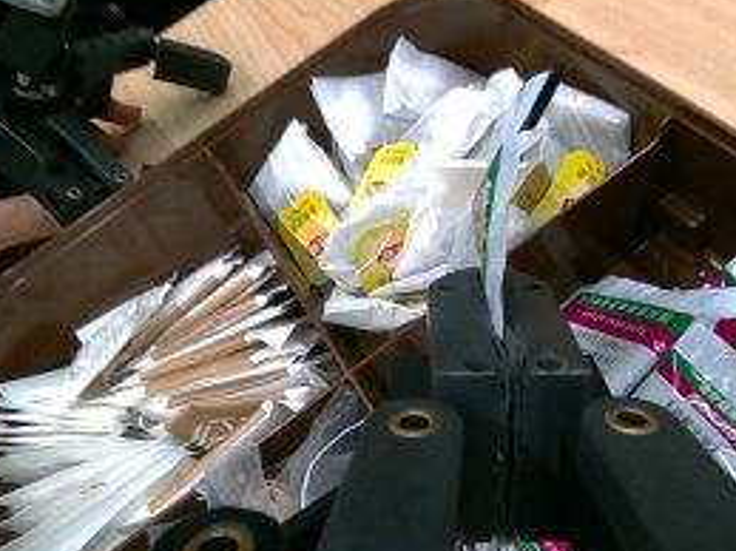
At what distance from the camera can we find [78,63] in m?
0.319

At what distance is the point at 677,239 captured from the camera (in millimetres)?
206

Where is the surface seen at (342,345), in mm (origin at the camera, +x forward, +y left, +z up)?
(195, 7, -22)

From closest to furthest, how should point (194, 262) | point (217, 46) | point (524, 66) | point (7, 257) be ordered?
point (524, 66) < point (194, 262) < point (7, 257) < point (217, 46)

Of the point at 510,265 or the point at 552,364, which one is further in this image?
the point at 510,265

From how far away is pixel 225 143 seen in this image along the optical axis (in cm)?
25.6

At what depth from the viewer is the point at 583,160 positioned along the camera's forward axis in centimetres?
20.8

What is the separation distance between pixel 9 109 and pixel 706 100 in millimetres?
296

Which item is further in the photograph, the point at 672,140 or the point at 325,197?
the point at 325,197

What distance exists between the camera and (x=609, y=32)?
28.3cm

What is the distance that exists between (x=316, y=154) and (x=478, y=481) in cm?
18.5

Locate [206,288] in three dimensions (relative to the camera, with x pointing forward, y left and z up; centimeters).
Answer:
(24.4, 6.1, -0.5)

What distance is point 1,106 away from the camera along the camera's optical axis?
27.7 cm

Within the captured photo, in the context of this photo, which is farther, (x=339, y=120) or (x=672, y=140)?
(x=339, y=120)

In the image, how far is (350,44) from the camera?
25.4 centimetres

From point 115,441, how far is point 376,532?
170 millimetres

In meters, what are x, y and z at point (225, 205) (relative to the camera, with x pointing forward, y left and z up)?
(0.274, 0.060, 0.030)

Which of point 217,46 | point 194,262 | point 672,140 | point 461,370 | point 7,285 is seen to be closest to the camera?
point 461,370

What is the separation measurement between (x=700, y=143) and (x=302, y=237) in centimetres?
14.3

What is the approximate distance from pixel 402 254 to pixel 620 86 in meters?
0.090

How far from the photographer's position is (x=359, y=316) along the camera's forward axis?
197 mm

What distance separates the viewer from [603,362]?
154mm

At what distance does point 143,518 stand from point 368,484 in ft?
0.484
